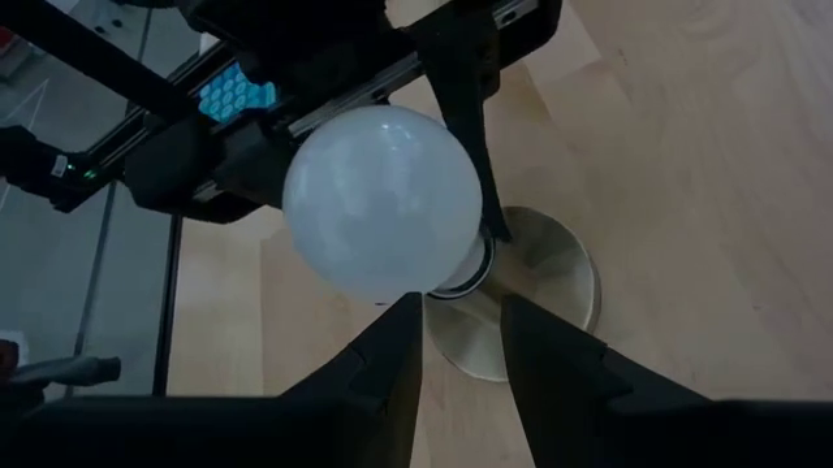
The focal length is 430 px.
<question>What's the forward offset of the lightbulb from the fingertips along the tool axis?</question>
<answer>1.1 cm</answer>
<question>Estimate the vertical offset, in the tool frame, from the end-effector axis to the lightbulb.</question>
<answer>up by 2.6 cm</answer>
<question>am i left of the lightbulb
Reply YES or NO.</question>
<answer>NO</answer>
